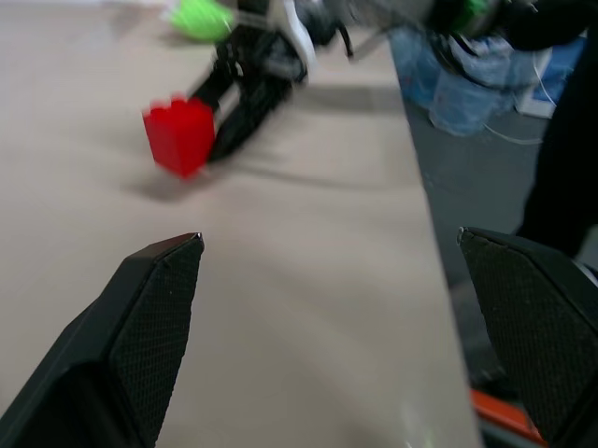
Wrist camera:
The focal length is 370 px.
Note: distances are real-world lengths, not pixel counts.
Compute the norm of the vector from point (579, 414) to point (401, 177).

228 millimetres

Compute the norm of the vector from point (124, 303) to point (306, 50).

214 millimetres

Compute the norm of the vector from point (409, 133) to point (175, 35).

361 millimetres

Determine whether point (175, 35) is positioned at a distance of less than 300 millimetres from the camera. (yes/no)

No

